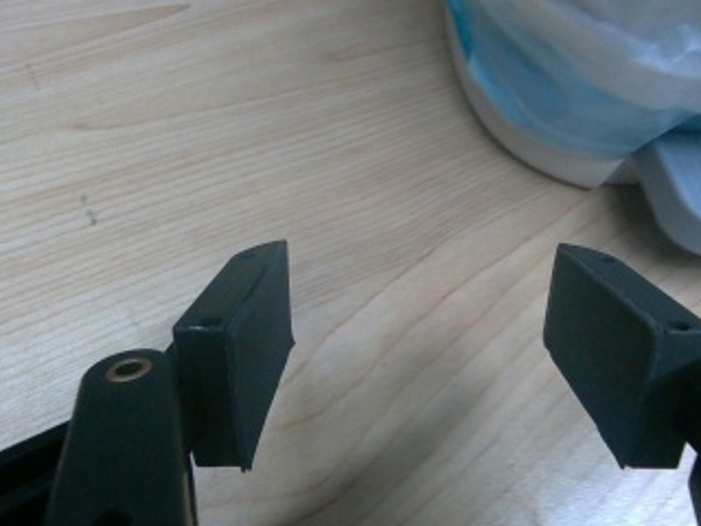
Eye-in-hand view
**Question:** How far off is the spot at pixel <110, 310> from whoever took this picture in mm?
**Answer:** ~126 mm

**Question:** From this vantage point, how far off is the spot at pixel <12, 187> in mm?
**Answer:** ~144 mm

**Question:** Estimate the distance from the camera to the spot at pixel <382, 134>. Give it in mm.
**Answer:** ~165 mm

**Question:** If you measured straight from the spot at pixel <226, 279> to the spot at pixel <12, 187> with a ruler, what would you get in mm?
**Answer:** ~102 mm

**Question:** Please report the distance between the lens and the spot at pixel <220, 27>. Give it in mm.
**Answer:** ~189 mm

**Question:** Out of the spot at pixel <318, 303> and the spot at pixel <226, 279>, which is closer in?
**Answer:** the spot at pixel <226, 279>

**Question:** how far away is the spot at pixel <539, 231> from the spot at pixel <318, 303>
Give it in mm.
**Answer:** ~74 mm

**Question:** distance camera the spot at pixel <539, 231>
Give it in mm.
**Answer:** ~148 mm

